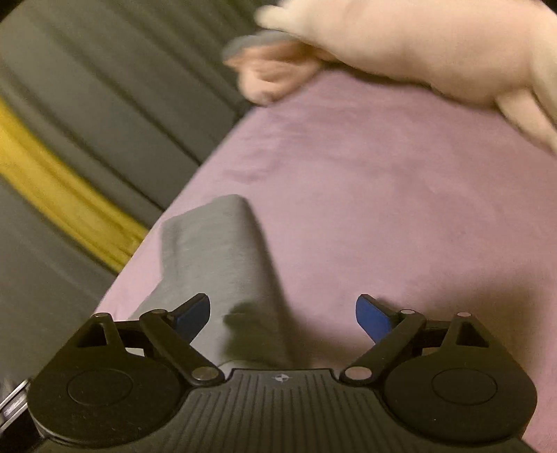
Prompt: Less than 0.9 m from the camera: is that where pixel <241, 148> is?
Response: Yes.

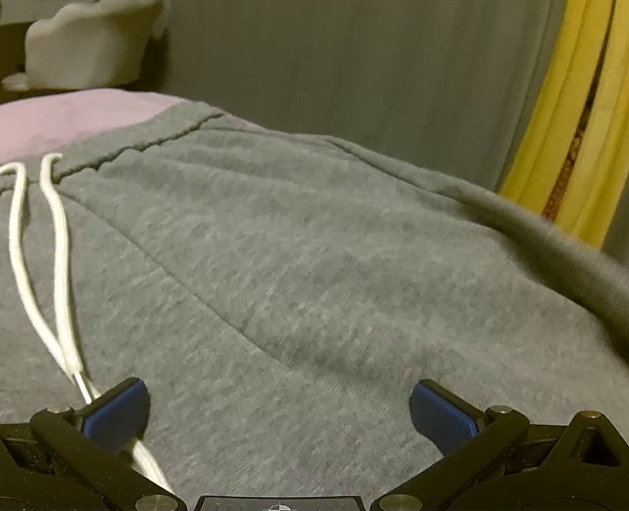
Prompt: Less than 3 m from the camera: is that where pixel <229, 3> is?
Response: Yes.

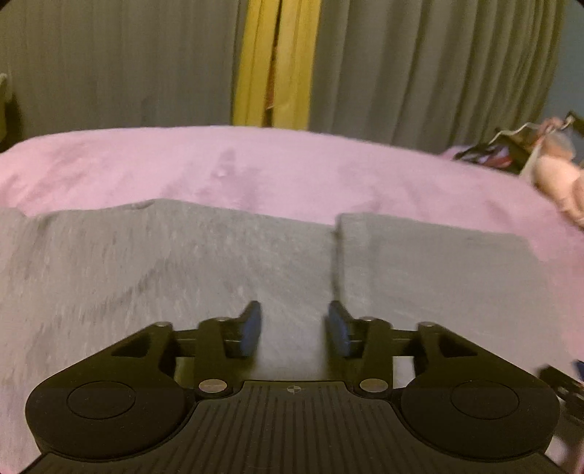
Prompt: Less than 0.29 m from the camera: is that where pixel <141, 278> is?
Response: Yes.

